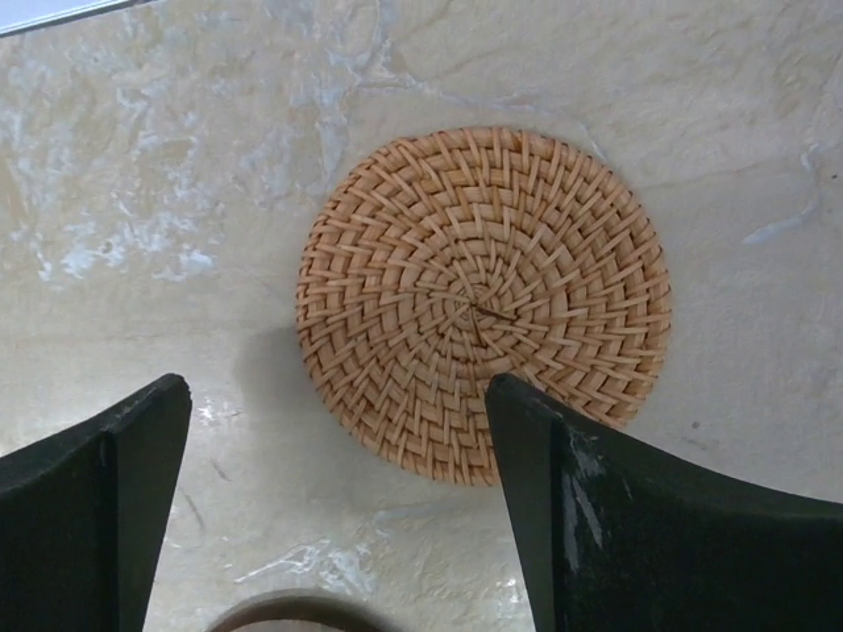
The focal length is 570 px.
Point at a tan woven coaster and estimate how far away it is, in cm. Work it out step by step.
Pixel: (482, 273)
Endpoints: (309, 373), (649, 219)
Size in the image = sqrt((649 - 309)^2 + (373 - 219)^2) = 373 px
Physical size: about 10.1 cm
Distance = focal length * physical size / size in the image = 570 * 10.1 / 373 = 15.4 cm
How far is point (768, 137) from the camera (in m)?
0.145
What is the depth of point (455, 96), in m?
0.157
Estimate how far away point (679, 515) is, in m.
0.066
